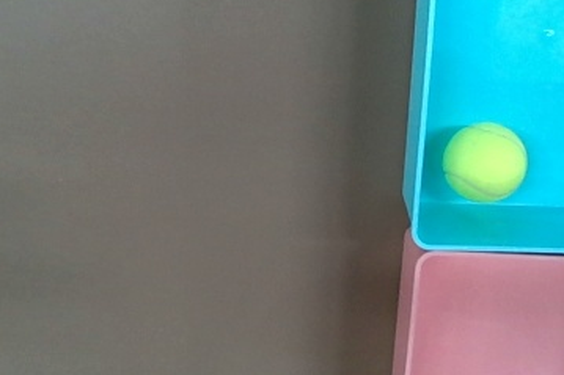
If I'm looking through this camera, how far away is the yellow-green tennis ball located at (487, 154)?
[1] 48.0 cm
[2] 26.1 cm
[1] 48.0 cm
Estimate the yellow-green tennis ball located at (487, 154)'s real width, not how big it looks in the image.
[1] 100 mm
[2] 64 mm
[2] 64 mm
